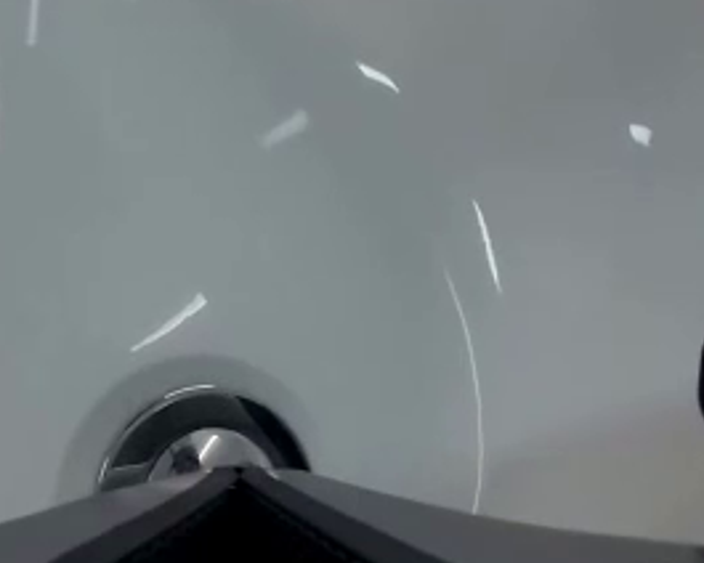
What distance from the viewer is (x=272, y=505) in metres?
0.08

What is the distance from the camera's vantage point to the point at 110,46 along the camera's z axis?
126 millimetres

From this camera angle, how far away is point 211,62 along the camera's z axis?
15.3 cm

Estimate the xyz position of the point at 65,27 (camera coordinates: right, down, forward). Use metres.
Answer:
(-0.107, -0.104, 0.115)

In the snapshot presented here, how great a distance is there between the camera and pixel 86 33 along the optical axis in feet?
0.40

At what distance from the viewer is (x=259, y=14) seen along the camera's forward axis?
17.2 cm

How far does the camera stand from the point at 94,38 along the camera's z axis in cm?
12.2

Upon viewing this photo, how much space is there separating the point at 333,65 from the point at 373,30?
0.04m

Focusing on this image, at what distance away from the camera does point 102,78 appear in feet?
0.39

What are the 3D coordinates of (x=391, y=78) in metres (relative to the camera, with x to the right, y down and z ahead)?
(0.024, -0.103, 0.197)

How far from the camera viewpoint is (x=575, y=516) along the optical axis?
0.18 m

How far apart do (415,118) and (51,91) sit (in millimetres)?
164

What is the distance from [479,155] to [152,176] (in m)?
0.16

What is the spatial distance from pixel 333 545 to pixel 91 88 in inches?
6.24

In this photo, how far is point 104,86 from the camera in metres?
0.12

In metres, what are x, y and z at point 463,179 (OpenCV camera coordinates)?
(0.056, -0.050, 0.201)
